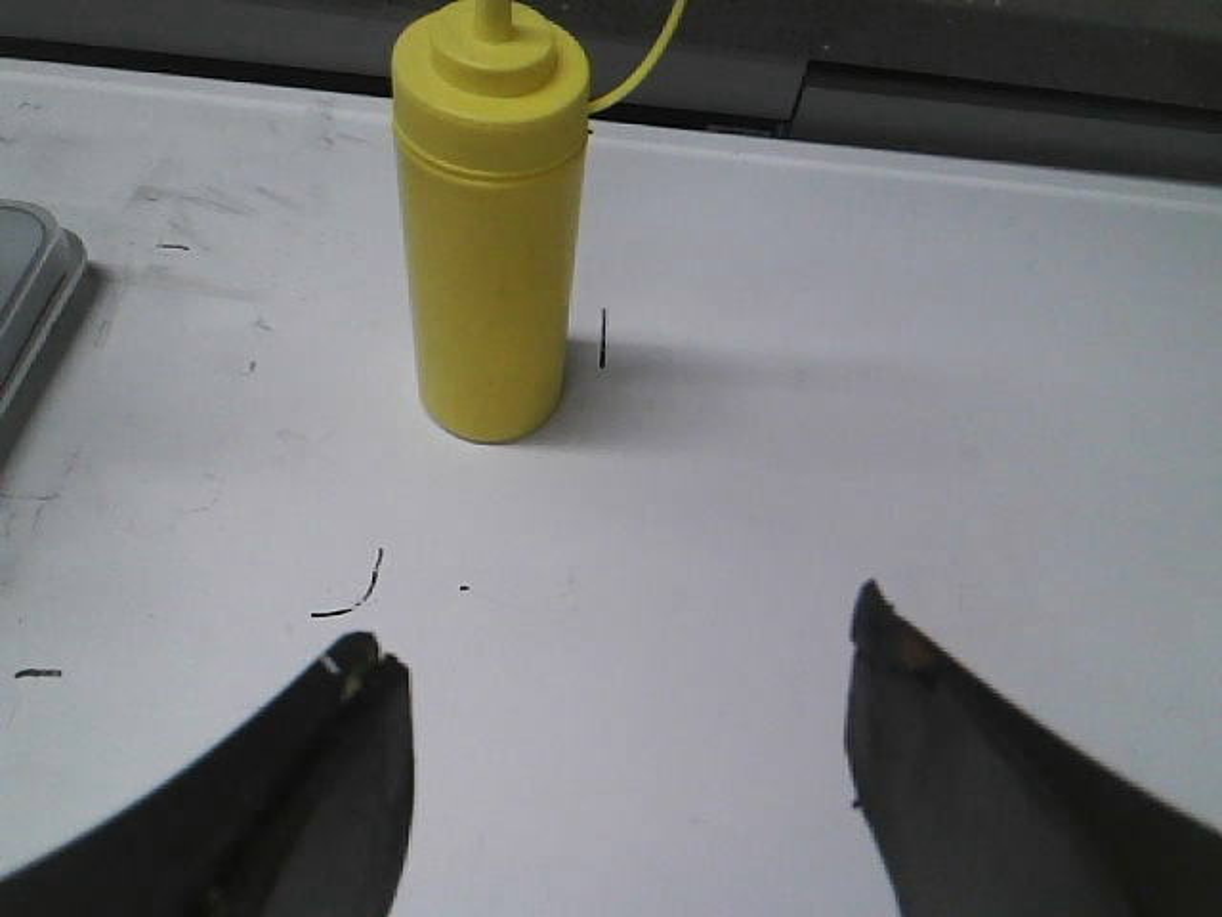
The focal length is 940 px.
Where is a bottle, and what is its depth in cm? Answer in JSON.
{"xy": [489, 77], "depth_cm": 27.0}
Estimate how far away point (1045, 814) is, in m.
0.071
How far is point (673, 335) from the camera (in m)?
0.454
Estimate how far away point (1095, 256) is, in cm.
52.0
